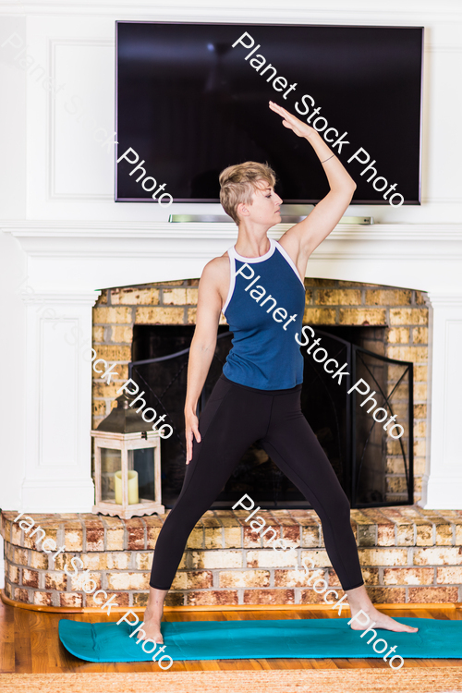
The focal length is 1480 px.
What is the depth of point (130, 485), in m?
5.164
